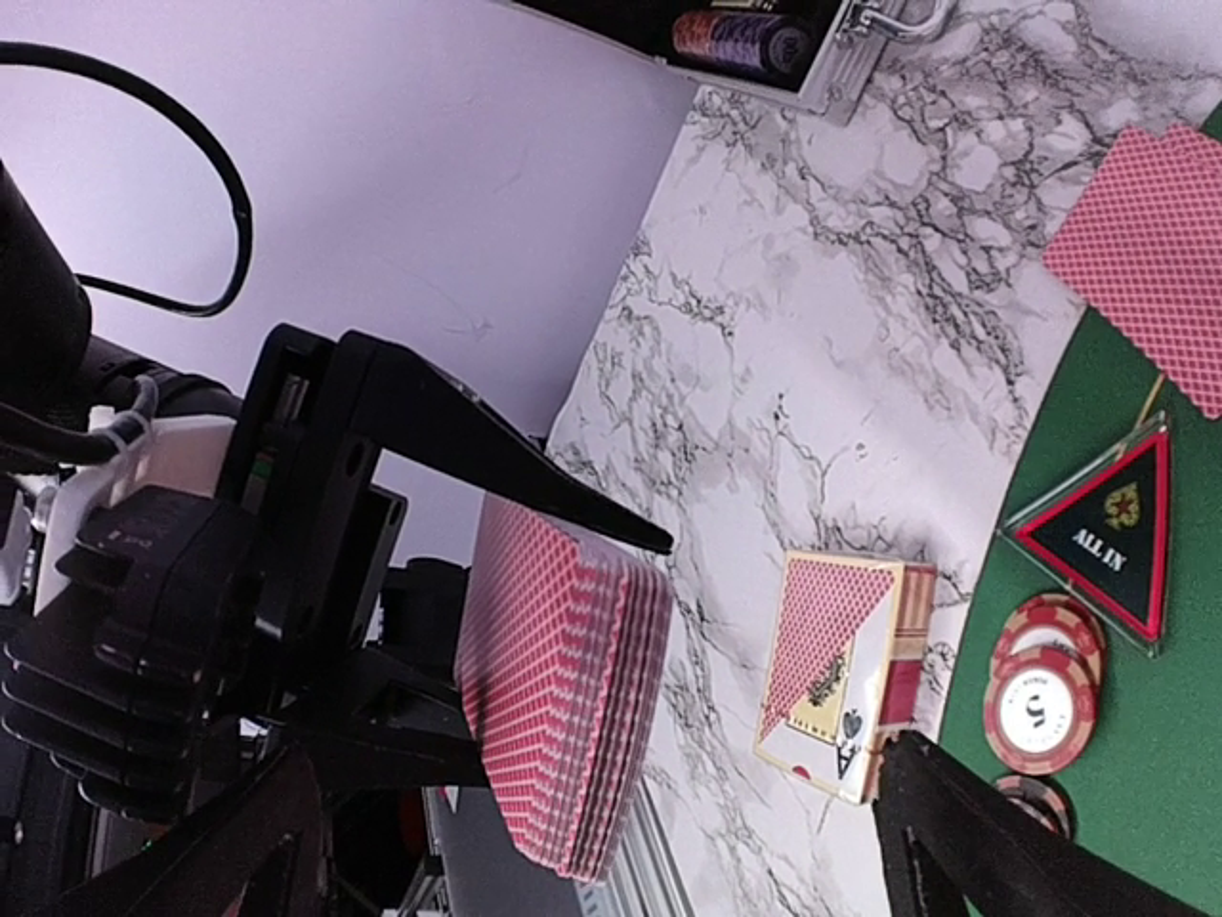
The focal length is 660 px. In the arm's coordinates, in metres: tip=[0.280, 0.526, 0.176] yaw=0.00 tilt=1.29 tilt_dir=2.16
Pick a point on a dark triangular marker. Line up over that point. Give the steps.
Dark triangular marker: at (1096, 533)
Spot straight below the gripper: (1043, 724)
Offset right in the image ≈ 0.029 m
Offset up in the image ≈ 0.052 m
Image right, in the arm's axes = (cos(yaw), sin(yaw)) = (cos(0.00), sin(0.00)) = (1.000, 0.000)
Image up, in the arm's axes = (-sin(yaw), cos(yaw)) = (0.000, 1.000)
Move = offset right × image right + offset up × image up = 0.029 × (1.000, 0.000) + 0.052 × (0.000, 1.000) = (0.029, 0.052) m
Goal = tip + move = (0.280, 0.526) + (0.029, 0.052) = (0.309, 0.578) m
Distance to move = √(0.029² + 0.052²) = 0.060 m
Already lined up (within 0.02 m)? 0.060 ≥ 0.02, so no
